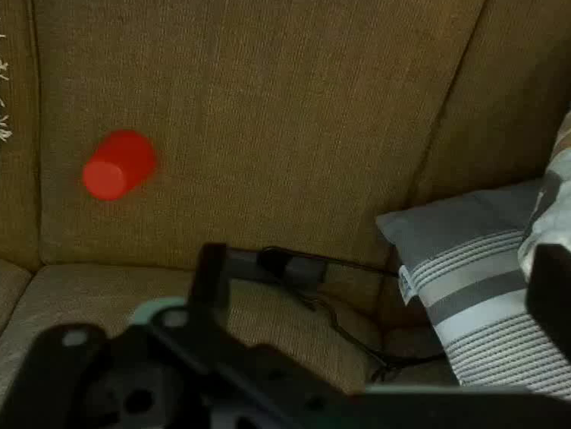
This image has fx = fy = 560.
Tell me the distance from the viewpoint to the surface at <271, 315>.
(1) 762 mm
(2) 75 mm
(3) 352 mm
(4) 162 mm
1
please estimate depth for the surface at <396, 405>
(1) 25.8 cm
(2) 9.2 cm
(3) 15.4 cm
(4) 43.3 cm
2
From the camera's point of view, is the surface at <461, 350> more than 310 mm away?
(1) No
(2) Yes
2
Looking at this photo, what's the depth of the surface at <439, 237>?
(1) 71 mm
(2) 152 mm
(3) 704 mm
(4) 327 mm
3
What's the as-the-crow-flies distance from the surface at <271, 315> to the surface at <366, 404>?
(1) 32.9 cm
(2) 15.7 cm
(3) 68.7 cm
3
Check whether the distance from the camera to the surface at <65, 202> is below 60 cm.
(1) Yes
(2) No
2
